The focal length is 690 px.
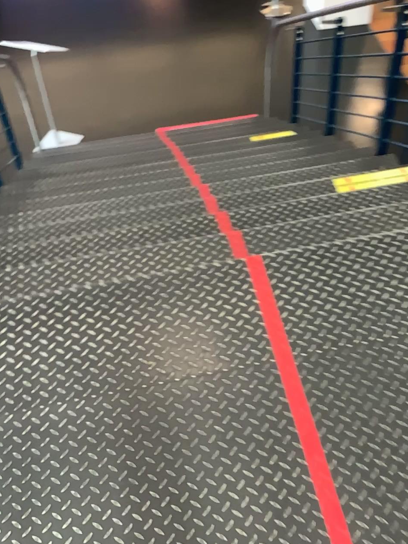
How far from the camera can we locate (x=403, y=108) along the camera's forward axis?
3391mm

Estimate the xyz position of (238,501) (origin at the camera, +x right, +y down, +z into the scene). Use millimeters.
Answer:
(81, 528, 1631)

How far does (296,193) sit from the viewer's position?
2979mm

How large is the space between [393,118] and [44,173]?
7.66ft

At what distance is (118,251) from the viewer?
255 cm

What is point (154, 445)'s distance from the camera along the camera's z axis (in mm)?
1742

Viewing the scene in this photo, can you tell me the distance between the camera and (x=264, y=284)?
80.4 inches

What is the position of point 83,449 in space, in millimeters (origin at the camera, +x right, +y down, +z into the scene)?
(-295, 433, 1746)

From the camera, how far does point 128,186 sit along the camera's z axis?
3704 mm

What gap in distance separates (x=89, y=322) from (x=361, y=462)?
86cm

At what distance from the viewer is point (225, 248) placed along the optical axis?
7.85ft

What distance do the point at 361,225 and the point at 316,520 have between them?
1.13m

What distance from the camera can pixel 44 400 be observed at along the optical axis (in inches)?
72.6

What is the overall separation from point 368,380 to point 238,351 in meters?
0.36

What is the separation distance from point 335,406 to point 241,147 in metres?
2.96

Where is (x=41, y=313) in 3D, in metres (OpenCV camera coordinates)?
(-0.49, 0.12, 2.12)

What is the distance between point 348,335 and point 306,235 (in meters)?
0.56

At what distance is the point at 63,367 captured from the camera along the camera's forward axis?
1910 mm
